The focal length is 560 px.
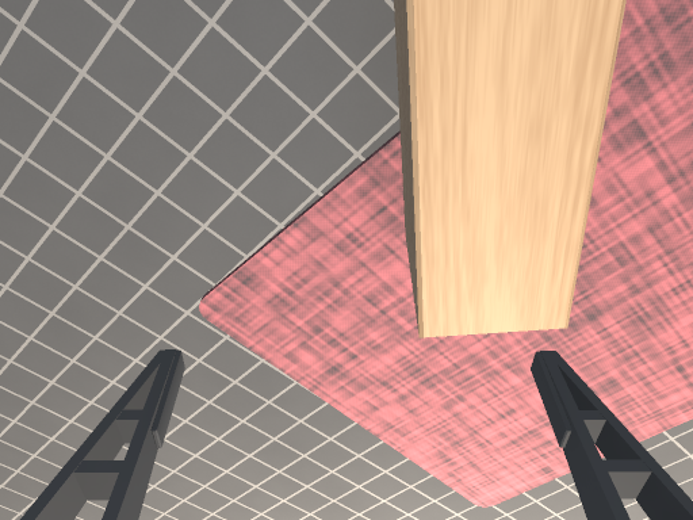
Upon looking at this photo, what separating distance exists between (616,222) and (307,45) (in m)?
0.14

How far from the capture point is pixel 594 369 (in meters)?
0.28

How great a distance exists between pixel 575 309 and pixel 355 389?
11.6 cm

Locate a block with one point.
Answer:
(500, 155)

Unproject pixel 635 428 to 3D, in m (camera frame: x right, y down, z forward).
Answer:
(0.160, 0.093, 0.308)

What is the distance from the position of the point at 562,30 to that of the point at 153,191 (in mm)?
164

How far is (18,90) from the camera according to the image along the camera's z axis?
0.20 meters

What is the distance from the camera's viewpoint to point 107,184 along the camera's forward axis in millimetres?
224

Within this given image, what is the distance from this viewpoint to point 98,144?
0.702 ft

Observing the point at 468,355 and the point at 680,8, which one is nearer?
the point at 680,8

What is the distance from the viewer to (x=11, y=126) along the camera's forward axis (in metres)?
0.21

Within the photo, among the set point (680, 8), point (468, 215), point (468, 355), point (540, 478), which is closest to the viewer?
point (468, 215)

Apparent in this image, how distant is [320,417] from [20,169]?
0.19 metres

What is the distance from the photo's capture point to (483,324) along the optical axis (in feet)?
0.58

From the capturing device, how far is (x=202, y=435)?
0.32 m

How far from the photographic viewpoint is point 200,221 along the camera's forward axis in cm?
23.4

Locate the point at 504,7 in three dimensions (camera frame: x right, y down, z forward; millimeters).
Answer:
(34, -55, 122)

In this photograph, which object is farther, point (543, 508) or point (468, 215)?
point (543, 508)
